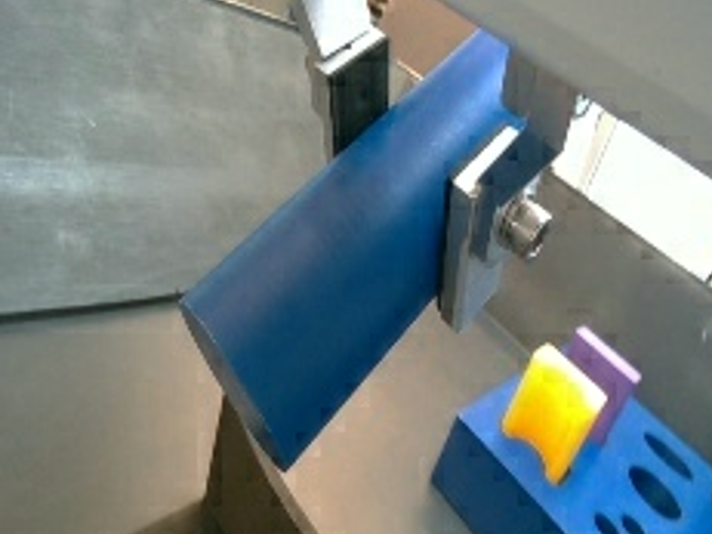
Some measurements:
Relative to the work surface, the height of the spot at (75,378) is 0.0 cm.
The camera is 22.6 cm above the work surface.
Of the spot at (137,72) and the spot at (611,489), the spot at (137,72) is higher.
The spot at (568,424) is 8.1 cm above the work surface.
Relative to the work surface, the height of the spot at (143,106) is 8.7 cm.
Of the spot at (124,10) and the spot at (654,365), the spot at (654,365) is lower.
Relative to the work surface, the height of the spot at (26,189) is 5.0 cm.
